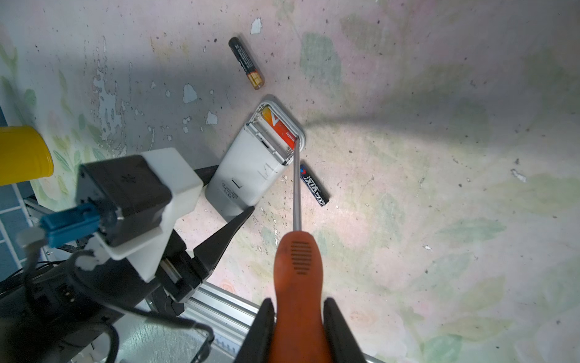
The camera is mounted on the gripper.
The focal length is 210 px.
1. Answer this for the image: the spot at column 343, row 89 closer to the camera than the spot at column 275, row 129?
yes
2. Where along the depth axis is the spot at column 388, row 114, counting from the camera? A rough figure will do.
~164 mm
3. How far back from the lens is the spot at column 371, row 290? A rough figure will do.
~211 mm
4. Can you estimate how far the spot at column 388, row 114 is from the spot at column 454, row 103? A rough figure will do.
~42 mm
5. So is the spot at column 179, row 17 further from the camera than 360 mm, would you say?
no
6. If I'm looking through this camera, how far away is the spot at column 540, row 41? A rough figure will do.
~123 mm
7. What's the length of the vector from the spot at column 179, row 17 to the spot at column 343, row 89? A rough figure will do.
~178 mm
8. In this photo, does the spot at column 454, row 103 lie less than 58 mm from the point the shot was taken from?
no
